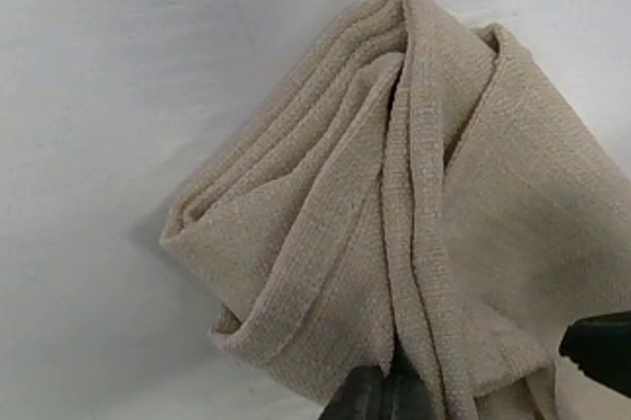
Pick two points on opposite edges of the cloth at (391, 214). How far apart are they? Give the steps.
Real size ≈ 8.1 cm
Endpoints: (267, 101), (554, 363)
Size in pixels = √((554 − 267)² + (363 − 101)²) = 389 px
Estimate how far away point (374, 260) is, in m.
0.143
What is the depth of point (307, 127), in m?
0.142
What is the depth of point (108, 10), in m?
0.130
